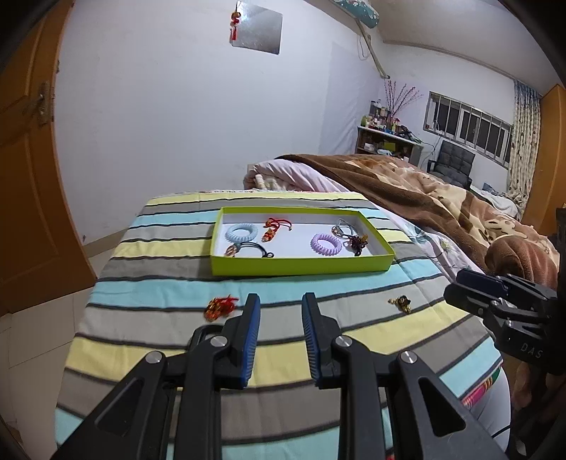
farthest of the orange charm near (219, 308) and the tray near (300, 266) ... the tray
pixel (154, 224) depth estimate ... 0.38 m
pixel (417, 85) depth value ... 1.69 m
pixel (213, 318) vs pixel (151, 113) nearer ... pixel (213, 318)
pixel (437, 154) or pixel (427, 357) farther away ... pixel (437, 154)
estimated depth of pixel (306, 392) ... 0.17 m
